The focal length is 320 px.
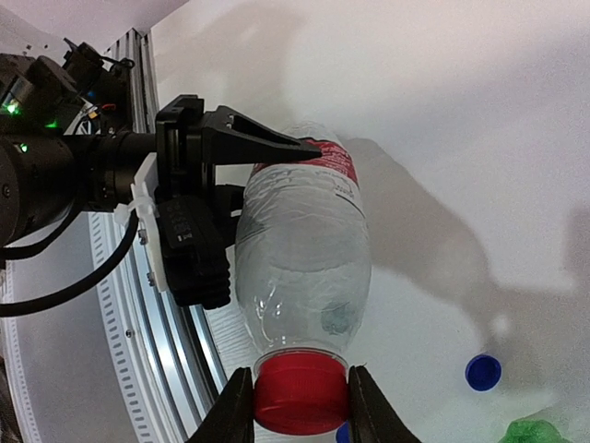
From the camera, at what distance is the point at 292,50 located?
0.364 m

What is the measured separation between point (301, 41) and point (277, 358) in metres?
0.385

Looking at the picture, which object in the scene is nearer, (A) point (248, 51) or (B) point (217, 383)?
(B) point (217, 383)

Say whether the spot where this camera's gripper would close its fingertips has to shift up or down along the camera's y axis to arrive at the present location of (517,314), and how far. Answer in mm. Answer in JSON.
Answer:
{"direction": "down", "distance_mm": 28}

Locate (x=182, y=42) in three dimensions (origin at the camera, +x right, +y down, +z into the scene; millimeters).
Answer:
(-194, -300, 452)

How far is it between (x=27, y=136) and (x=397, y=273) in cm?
28.6

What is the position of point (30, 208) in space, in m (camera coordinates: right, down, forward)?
(-0.127, -0.006, 0.113)

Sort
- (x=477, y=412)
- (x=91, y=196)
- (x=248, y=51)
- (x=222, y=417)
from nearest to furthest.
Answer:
(x=222, y=417)
(x=91, y=196)
(x=477, y=412)
(x=248, y=51)

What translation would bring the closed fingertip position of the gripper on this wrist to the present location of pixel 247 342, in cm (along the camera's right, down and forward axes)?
(-4.9, 6.7, 19.6)

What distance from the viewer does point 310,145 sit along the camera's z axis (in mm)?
199

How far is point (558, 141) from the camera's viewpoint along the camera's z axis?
0.234 m

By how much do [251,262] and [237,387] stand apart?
63 mm

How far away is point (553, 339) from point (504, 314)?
0.189 ft

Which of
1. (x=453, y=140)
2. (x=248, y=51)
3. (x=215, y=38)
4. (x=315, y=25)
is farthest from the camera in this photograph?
(x=215, y=38)

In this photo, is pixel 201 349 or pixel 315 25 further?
pixel 315 25

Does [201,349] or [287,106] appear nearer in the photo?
[201,349]

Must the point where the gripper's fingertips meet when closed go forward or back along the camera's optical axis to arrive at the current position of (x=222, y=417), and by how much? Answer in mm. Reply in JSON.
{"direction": "back", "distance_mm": 29}

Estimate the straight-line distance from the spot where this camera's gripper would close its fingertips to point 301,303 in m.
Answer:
0.033

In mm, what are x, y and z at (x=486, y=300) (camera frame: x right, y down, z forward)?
(162, 68, 230)

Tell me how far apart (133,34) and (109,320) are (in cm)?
57.0

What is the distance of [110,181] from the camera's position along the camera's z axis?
0.566 feet

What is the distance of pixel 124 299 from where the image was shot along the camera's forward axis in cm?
35.0

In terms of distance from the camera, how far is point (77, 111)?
0.633 feet

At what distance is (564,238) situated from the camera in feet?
0.705

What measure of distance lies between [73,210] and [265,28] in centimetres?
36.6

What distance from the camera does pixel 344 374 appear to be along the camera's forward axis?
9.2 centimetres

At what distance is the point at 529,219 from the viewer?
0.231 metres
